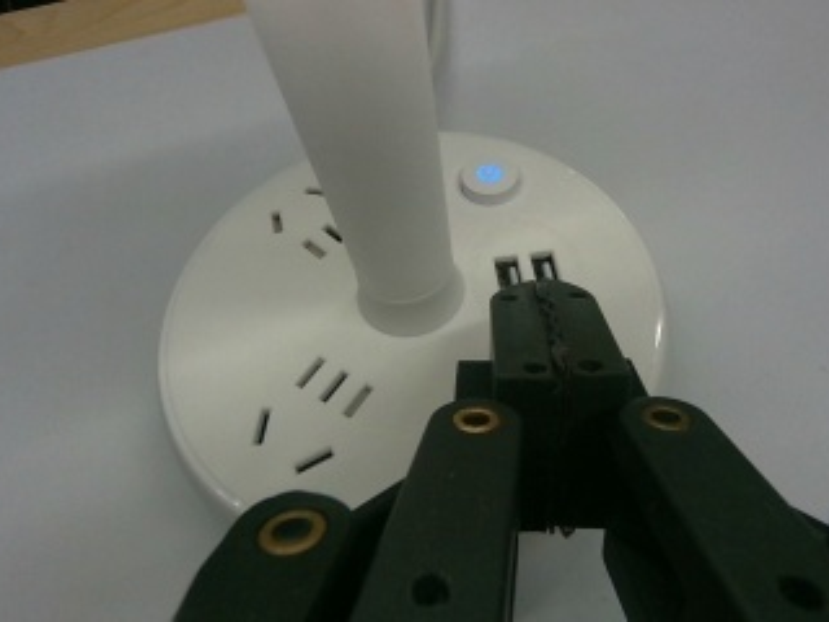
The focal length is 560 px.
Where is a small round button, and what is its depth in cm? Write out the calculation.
Pixel: (490, 174)
Endpoints: (462, 181), (519, 181)
Span in pixels = 519 - 462 = 57 px
Actual span: about 1.5 cm
Depth = focal length * actual span / span in pixels = 560 * 1.5 / 57 = 14.7 cm
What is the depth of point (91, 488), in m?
0.137
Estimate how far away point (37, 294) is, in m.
0.170
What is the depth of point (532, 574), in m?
0.123
